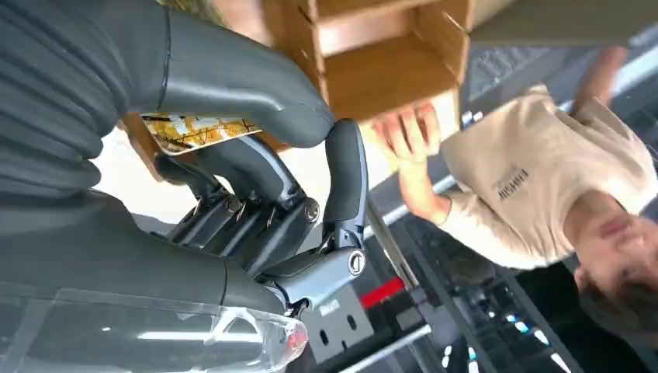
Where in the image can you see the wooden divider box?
[372, 70]

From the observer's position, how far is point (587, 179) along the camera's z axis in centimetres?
71.2

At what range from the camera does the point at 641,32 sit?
8.65 inches

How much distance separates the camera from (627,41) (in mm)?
223

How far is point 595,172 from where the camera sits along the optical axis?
2.343ft

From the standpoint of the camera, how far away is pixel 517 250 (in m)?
0.75
